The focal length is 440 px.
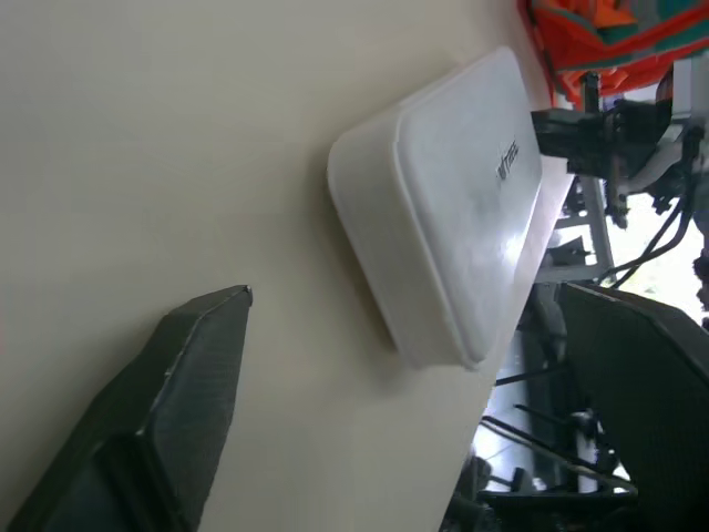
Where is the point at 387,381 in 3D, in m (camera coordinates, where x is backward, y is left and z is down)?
(-0.144, -0.011, 0.038)

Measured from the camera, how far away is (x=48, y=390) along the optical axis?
7.2 centimetres

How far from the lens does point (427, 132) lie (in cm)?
11.2

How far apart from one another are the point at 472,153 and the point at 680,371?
0.314ft

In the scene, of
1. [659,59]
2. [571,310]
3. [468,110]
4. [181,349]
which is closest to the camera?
[181,349]

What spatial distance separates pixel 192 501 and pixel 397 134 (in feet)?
0.276

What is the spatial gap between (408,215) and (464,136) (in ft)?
0.159

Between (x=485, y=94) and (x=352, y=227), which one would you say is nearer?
(x=352, y=227)

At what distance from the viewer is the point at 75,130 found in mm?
79

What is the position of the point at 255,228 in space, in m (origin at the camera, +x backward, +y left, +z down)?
(-0.108, 0.024, -0.010)

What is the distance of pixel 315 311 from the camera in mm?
121

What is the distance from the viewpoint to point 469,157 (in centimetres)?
13.7

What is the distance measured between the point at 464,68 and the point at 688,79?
222mm

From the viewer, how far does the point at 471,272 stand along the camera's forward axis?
0.401ft

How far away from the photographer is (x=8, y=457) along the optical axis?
67 millimetres

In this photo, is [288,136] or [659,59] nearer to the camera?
[288,136]

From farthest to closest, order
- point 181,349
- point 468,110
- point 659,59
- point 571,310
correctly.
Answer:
1. point 659,59
2. point 468,110
3. point 571,310
4. point 181,349

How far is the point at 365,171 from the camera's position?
106 millimetres

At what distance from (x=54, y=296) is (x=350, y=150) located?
2.76 inches

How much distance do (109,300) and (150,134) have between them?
35mm

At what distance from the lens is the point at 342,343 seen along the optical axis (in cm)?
12.9

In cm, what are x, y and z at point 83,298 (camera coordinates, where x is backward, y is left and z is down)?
(-7.8, 4.9, 0.6)

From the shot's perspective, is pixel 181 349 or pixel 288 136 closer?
pixel 181 349
